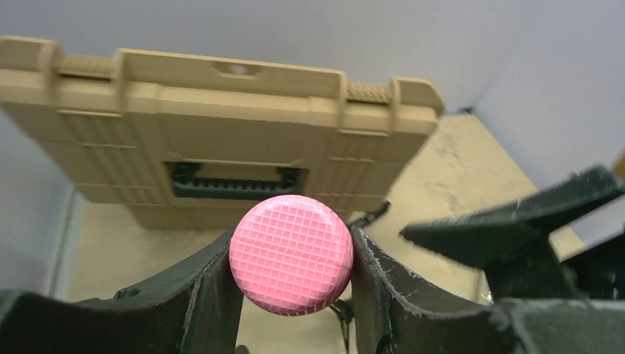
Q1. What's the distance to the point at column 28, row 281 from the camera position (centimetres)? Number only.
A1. 53.0

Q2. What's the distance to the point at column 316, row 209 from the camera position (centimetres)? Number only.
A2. 9.8

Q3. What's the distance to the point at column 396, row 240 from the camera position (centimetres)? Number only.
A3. 69.5

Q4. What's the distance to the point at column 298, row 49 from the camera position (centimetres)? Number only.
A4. 72.9

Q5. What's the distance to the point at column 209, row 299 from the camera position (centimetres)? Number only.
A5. 8.5

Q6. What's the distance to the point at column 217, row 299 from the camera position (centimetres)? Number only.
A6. 9.1

